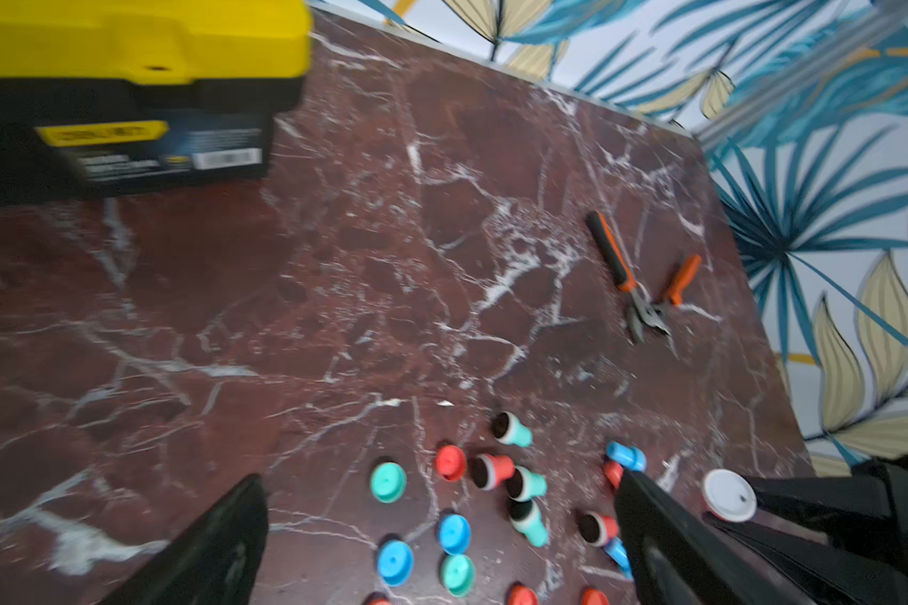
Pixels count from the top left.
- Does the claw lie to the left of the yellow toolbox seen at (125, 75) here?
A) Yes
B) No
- B)
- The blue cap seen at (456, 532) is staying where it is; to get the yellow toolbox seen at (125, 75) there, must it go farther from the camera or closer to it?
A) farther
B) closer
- A)
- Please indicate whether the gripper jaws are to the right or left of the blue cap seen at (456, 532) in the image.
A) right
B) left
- B)
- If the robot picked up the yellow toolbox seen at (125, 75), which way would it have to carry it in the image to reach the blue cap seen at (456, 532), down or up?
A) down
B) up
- A)
